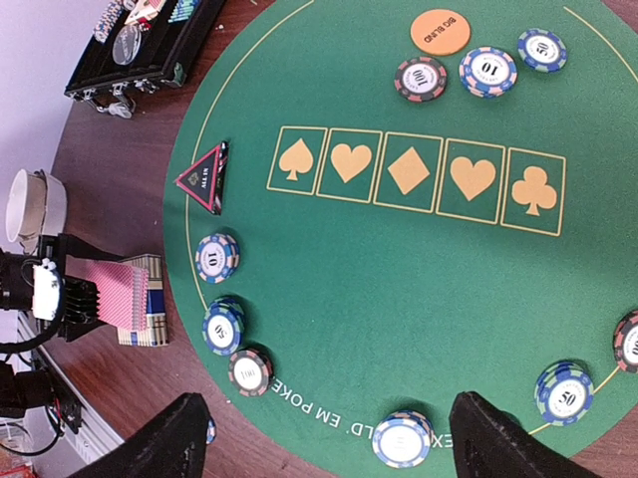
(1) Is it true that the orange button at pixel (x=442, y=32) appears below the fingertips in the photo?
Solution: no
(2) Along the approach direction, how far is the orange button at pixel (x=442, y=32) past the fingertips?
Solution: 0.21 meters
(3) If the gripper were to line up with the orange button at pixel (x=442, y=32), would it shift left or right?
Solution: right
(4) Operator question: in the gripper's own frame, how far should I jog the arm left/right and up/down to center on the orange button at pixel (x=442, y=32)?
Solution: 0.09 meters to the right; 0.15 meters up
